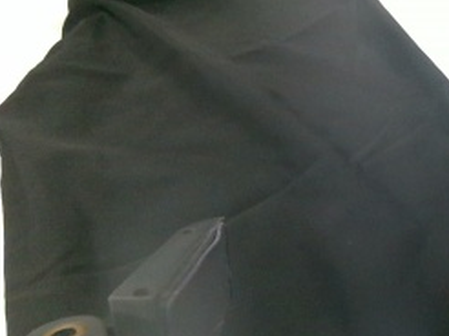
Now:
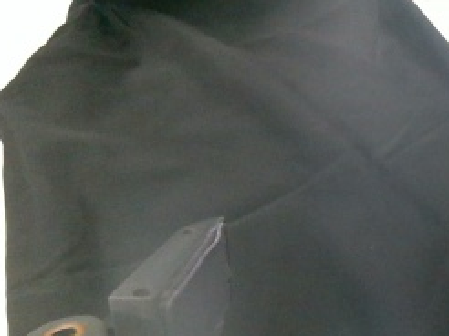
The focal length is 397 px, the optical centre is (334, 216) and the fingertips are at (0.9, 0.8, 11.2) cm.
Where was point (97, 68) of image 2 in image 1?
[92, 82]
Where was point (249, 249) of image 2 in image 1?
[234, 249]
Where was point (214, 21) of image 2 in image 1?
[203, 35]
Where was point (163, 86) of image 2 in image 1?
[154, 98]
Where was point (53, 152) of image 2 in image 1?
[50, 162]
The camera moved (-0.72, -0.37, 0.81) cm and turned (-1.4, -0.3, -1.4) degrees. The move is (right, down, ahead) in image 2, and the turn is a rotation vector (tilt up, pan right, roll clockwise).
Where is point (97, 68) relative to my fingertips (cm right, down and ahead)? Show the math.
In image 1: (92, 82)
Lens distortion: small
Without the rotation = (92, 82) rotated by (1.4, 0.3, 1.4) degrees = (96, 66)
Disparity in y = 66 - 68 = -2 px, too small to triangulate
Depth by eye: about 21.3 cm
Right of the camera = (x - centre x) * depth / focal length = (97 - 334) * 21.3 / 397 = -12.7 cm
Down from the camera = (y - centre y) * depth / focal length = (68 - 216) * 21.3 / 397 = -7.9 cm
From the fingertips = (right, down, depth) - fingertips = (-12.7, -7.9, 21.3) - (0.9, 0.8, 11.2) = (-13.6, -8.7, 10.1) cm
Between the fingers? no
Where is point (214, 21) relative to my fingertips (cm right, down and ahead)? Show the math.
In image 1: (203, 35)
Lens distortion: small
Without the rotation = (203, 35) rotated by (1.4, 0.3, 1.4) degrees = (208, 20)
Disparity in x = 208 - 214 = -6 px, too small to triangulate
Depth by eye: about 22.0 cm
Right of the camera = (x - centre x) * depth / focal length = (214 - 334) * 22.0 / 397 = -6.6 cm
Down from the camera = (y - centre y) * depth / focal length = (21 - 216) * 22.0 / 397 = -10.8 cm
From the fingertips = (right, down, depth) - fingertips = (-6.6, -10.8, 22.0) - (0.9, 0.8, 11.2) = (-7.5, -11.6, 10.8) cm
Between the fingers? no
